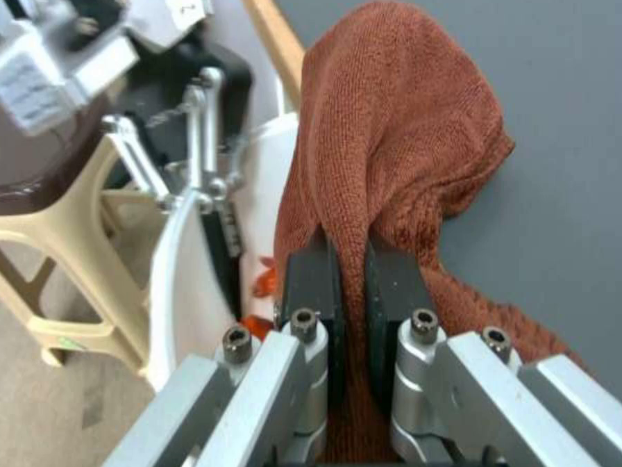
If I'm looking through this camera, how far away is the towel near column 391, row 119?
[A] 271 millimetres [B] 141 millimetres [C] 74 millimetres
B
If I'm looking through this camera, how far away is the spot at column 512, row 280?
[A] 583 millimetres [B] 305 millimetres [C] 1115 millimetres [D] 160 millimetres
D
If I'm looking through this camera, how far away is the spot at column 620, row 71?
[A] 105 millimetres [B] 221 millimetres
B
If I'm looking through this camera, how far away is the spot at column 377, row 120?
[A] 66 millimetres [B] 136 millimetres
B
If I'm looking through this camera, how far away is the spot at column 570, row 269?
[A] 158 millimetres [B] 98 millimetres
A
If I'm looking through this camera, how far away is the spot at column 580, row 104?
[A] 420 millimetres [B] 105 millimetres [C] 841 millimetres [D] 210 millimetres
D
